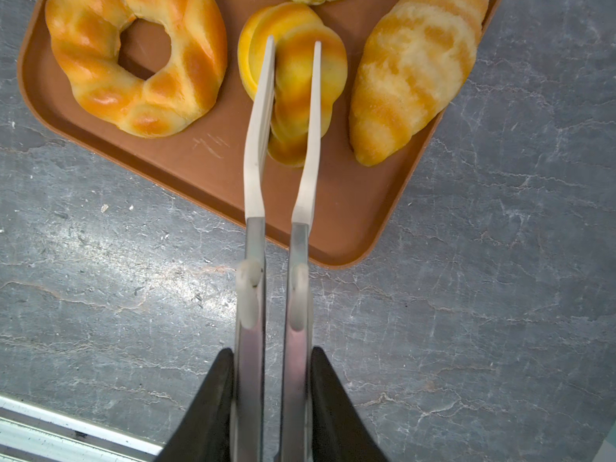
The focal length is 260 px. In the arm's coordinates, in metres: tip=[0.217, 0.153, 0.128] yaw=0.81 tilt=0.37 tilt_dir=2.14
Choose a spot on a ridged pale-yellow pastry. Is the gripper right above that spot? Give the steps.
Ridged pale-yellow pastry: pixel (421, 45)
Going straight down, the gripper lands at: (269, 367)
Gap right in the picture ~ 0.097 m
Gap up in the picture ~ 0.139 m
Picture right, in the arm's axes = (cos(yaw), sin(yaw)) = (cos(0.81), sin(0.81)) = (0.689, 0.724)
Picture up, in the arm's axes = (-sin(yaw), cos(yaw)) = (-0.724, 0.689)
Move = gap right * picture right + gap up * picture up = 0.097 * (0.689, 0.724) + 0.139 * (-0.724, 0.689) = (-0.034, 0.166) m
New position = tip + move = (0.217, 0.153) + (-0.034, 0.166) = (0.183, 0.319) m
Distance to move = sqrt((-0.034)**2 + 0.166**2) = 0.169 m
Lined up (within 0.02 m)? 0.169 >= 0.02, so no
